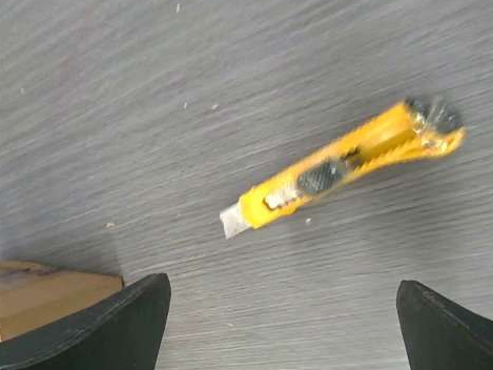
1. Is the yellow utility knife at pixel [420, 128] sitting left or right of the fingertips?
right
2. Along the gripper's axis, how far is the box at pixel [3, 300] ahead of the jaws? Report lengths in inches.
1.8 in or so.
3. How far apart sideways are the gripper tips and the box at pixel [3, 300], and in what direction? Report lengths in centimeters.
That's 16.6 cm to the left.
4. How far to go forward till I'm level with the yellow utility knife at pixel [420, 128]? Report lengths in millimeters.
That'd be 85 mm.
